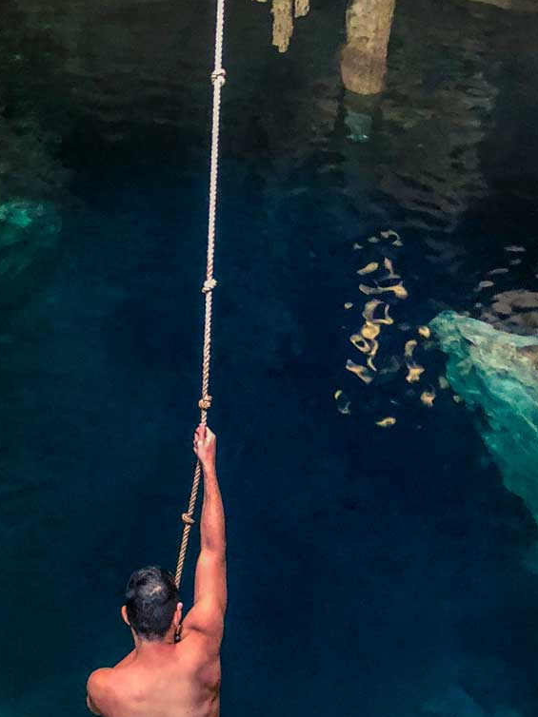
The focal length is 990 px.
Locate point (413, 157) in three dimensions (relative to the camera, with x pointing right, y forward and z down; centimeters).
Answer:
(159, 1118, -223)

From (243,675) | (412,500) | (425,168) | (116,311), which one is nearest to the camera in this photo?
(243,675)

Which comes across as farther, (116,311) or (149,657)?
(116,311)

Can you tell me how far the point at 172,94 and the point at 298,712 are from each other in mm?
8502

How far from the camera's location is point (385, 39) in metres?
11.5

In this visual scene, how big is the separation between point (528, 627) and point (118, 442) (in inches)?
120

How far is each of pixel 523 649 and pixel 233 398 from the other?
9.34 feet

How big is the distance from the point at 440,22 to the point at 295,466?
938 centimetres

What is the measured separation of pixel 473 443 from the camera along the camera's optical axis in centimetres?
753

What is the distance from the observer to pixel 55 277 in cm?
890

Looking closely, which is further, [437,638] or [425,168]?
[425,168]

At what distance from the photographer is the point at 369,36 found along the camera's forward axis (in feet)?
37.1

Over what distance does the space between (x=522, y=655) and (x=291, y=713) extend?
4.75 ft

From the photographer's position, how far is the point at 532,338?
325 inches

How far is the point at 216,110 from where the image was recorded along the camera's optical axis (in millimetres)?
3743

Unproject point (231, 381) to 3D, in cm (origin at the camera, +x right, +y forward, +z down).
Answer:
(-30, 790, 19)

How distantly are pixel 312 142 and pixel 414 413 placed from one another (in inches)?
182

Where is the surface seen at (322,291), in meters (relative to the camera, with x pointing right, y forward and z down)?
(0.47, 8.98, -0.60)

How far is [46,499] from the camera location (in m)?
6.72

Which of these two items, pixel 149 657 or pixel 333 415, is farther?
pixel 333 415

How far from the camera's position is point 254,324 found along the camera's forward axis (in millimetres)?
8571

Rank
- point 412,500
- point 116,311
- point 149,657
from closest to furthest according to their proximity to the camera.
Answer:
1. point 149,657
2. point 412,500
3. point 116,311

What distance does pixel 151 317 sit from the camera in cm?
852
